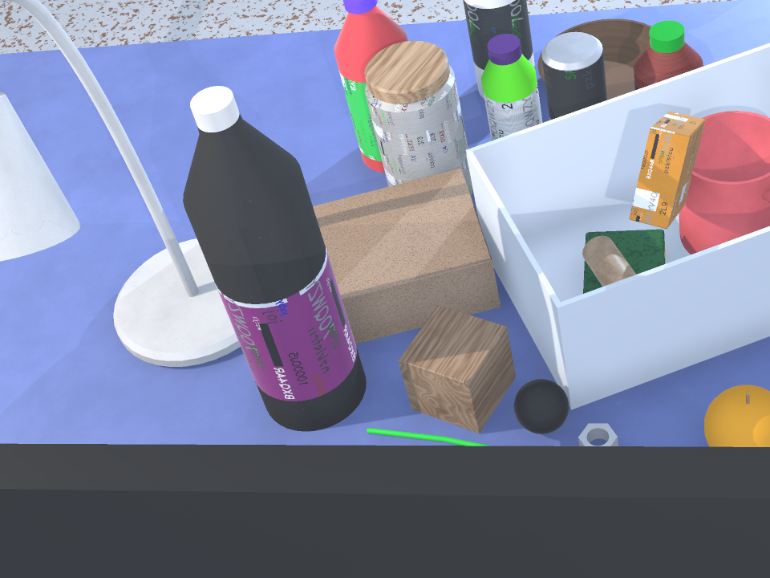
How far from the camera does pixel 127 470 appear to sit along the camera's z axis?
0.46m

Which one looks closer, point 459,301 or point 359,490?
point 359,490

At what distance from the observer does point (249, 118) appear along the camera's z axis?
4.512 ft

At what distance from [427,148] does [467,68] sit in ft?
0.80

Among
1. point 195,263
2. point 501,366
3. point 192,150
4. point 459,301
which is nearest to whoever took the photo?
point 501,366

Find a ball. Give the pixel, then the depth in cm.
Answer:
(541,406), 99.2 cm

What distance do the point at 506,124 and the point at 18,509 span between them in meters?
0.82

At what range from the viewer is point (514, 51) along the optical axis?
46.27 inches

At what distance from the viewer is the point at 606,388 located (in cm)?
102.7

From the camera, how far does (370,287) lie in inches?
42.74

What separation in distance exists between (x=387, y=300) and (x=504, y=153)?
15.9 centimetres

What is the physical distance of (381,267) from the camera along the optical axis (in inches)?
43.30

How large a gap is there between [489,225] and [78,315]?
400 millimetres

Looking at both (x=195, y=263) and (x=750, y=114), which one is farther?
(x=195, y=263)

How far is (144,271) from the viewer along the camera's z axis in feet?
3.98

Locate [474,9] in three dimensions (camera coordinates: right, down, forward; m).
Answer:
(0.085, -0.266, 1.238)

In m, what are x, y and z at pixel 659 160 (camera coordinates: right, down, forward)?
(0.206, -0.096, 0.976)

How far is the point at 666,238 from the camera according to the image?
1138 millimetres
